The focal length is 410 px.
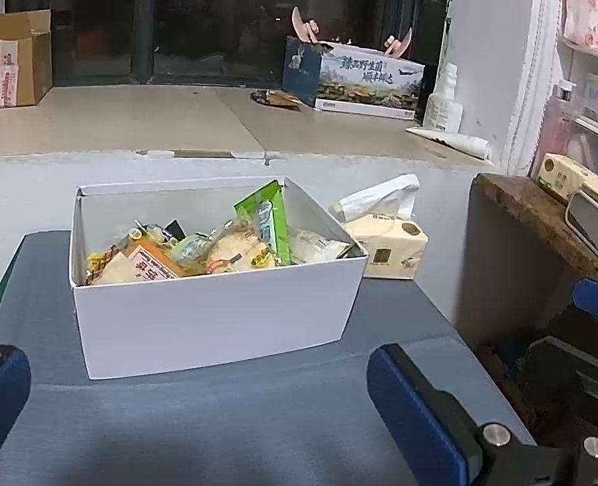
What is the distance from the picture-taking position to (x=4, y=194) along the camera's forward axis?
1.612 feet

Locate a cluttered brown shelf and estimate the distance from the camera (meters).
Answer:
(543,221), 0.647 meters

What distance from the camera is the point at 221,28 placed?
99.2 centimetres

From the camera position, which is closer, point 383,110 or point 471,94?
point 471,94

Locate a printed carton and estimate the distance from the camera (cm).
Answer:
[363, 81], 94.0 cm

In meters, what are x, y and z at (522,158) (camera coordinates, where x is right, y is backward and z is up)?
(0.532, -0.839, 0.183)

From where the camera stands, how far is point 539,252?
1.072 m

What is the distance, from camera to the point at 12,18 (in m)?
0.582

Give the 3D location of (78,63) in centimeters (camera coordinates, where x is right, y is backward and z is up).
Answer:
(-56.3, -89.4, 48.3)

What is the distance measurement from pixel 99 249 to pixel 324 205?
0.382m

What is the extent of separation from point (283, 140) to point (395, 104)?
0.460 m

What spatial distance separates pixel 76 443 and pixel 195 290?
17.6 cm

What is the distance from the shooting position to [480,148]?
0.837 meters

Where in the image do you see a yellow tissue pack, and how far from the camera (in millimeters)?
(386, 241), 569 millimeters

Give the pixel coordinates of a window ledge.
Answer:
(144, 121)

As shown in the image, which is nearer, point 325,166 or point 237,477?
point 237,477

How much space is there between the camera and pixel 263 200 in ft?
1.587

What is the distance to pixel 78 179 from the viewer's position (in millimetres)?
528

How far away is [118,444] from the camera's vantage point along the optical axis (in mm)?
300

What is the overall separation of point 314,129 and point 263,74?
42.5 centimetres

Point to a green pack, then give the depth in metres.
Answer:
(270, 221), 0.462 metres

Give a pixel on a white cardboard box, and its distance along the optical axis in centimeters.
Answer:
[210, 321], 36.8 centimeters

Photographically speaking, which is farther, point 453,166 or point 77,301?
point 453,166
